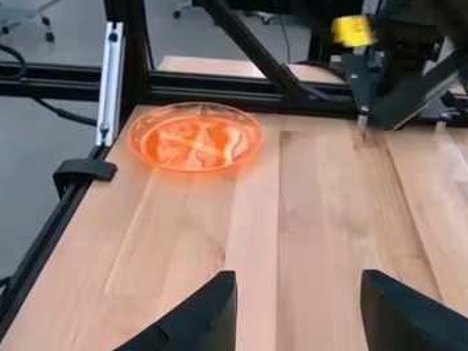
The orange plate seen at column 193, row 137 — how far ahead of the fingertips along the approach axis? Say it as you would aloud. forty-one centimetres
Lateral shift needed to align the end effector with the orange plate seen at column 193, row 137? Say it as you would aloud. left by ten centimetres
